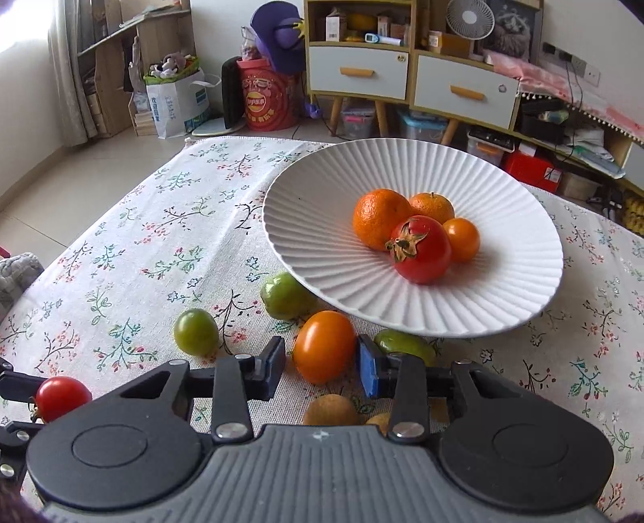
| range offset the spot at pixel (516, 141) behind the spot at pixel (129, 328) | 678 mm |
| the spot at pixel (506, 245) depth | 181 mm |
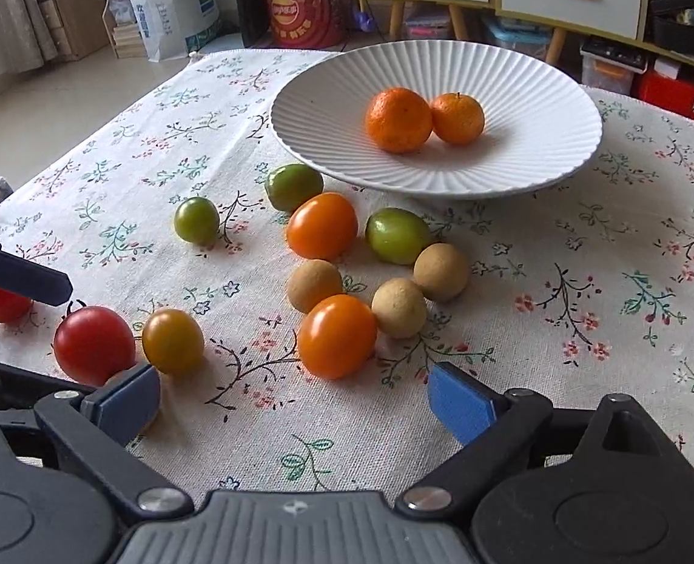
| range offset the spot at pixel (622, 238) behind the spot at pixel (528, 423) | 144 mm |
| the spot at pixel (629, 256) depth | 216 mm |
